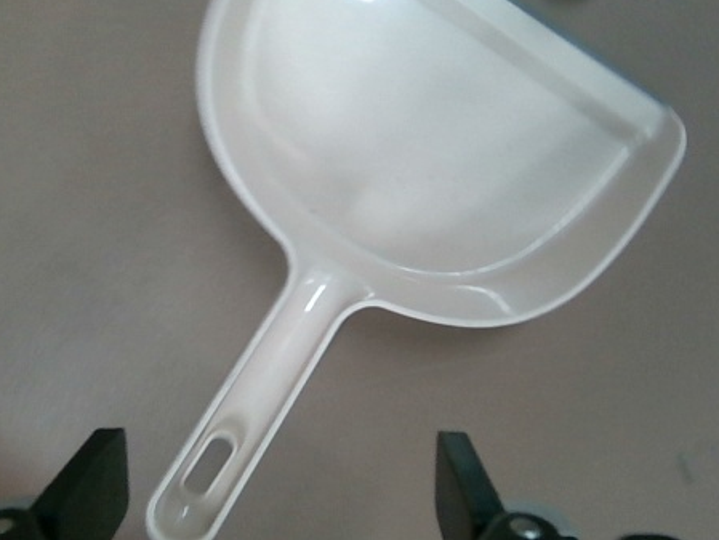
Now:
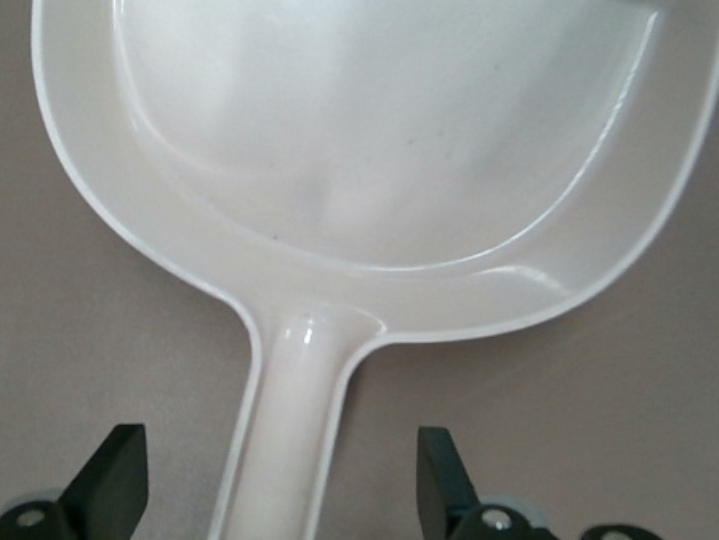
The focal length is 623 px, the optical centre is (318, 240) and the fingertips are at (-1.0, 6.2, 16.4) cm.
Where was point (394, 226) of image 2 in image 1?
[402, 232]
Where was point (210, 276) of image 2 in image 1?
[278, 222]
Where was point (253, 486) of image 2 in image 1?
[253, 372]
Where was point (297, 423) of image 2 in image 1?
[298, 339]
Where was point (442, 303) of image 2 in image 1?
[422, 292]
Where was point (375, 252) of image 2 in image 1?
[381, 246]
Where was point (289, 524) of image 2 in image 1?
[269, 403]
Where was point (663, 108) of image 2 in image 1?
[608, 216]
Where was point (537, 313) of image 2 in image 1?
[484, 320]
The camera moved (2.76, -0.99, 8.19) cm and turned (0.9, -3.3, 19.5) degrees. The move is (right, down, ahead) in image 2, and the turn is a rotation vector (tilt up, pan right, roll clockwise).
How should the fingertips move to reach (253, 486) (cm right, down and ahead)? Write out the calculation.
In image 1: (253, 372)
Lens distortion: small
Without the rotation = (253, 372) rotated by (-0.9, 3.3, -19.5) degrees = (338, 390)
Parallax in y = 390 - 486 = -96 px
Pixels from centre = 390 - 240 = 150 px
Depth = (focal length · move down - pixels from centre · move ahead) / parallax = (623 · (-0.99) - 150 · 8.19) / (-96) = (-616.77 - 1228.5) / (-96) = -1845.27 / (-96) = 19.2 cm
Right of the camera = (x - centre x) · depth / focal length = (253 - 318) · 19.2 / 623 = -2.0 cm
Down from the camera = (y - centre y) · depth / focal length = (486 - 240) · 19.2 / 623 = 7.6 cm
From the fingertips = (right, down, depth) - fingertips = (-2.0, 7.6, 19.2) - (-1.0, 6.2, 16.4) = (-1.0, 1.4, 2.8) cm
Between the fingers? no
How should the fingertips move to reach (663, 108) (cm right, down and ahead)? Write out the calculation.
In image 1: (608, 216)
Lens distortion: small
Without the rotation = (608, 216) rotated by (-0.9, 3.3, -19.5) degrees = (628, 121)
Parallax in x = 628 - 663 = -35 px
Pixels from centre = 628 - 318 = 310 px
Depth = (focal length · move right - pixels from centre · move ahead) / parallax = (623 · 2.76 - 310 · 8.19) / (-35) = (1719.48 - 2538.9) / (-35) = -819.42 / (-35) = 23.4 cm
Right of the camera = (x - centre x) · depth / focal length = (663 - 318) · 23.4 / 623 = 13.0 cm
Down from the camera = (y - centre y) · depth / focal length = (108 - 240) · 23.4 / 623 = -5.0 cm
From the fingertips = (right, down, depth) - fingertips = (13.0, -5.0, 23.4) - (-1.0, 6.2, 16.4) = (14.0, -11.2, 7.0) cm
Between the fingers? no
